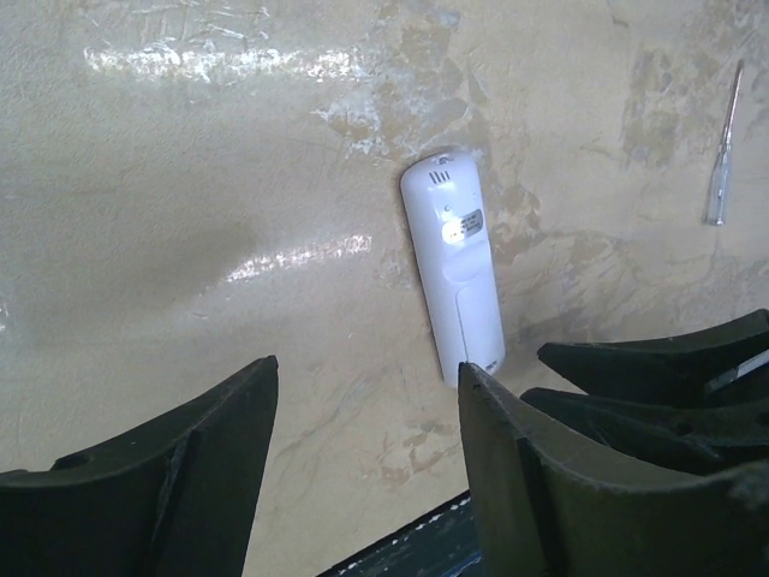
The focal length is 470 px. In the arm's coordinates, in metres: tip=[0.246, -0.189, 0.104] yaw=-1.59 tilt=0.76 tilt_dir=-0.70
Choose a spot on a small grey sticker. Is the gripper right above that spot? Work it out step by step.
Small grey sticker: at (458, 228)
Where the gripper would land: (273, 297)
Gap right in the image: about 0.092 m
Gap up in the image: about 0.029 m
Image right, in the arm's axes = (cos(yaw), sin(yaw)) = (cos(-1.59), sin(-1.59)) = (-0.019, -1.000)
Image up, in the arm's axes = (-sin(yaw), cos(yaw)) = (1.000, -0.019)
Move = gap right * image right + gap up * image up = 0.092 * (-0.019, -1.000) + 0.029 * (1.000, -0.019) = (0.027, -0.093) m
Goal = tip + move = (0.246, -0.189) + (0.027, -0.093) = (0.273, -0.282) m
Length of the move = sqrt(0.027^2 + (-0.093)^2) = 0.097 m
Lined up (within 0.02 m)? 0.097 >= 0.02, so no
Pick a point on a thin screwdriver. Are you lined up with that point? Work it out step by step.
Thin screwdriver: at (722, 171)
Where the gripper would land: (273, 297)
Gap right in the image: about 0.405 m
Gap up in the image: about 0.057 m
Image right, in the arm's axes = (cos(yaw), sin(yaw)) = (cos(-1.59), sin(-1.59)) = (-0.019, -1.000)
Image up, in the arm's axes = (-sin(yaw), cos(yaw)) = (1.000, -0.019)
Move = gap right * image right + gap up * image up = 0.405 * (-0.019, -1.000) + 0.057 * (1.000, -0.019) = (0.049, -0.406) m
Goal = tip + move = (0.246, -0.189) + (0.049, -0.406) = (0.295, -0.595) m
Length of the move = sqrt(0.049^2 + (-0.406)^2) = 0.409 m
Lined up (within 0.02 m)? 0.409 >= 0.02, so no
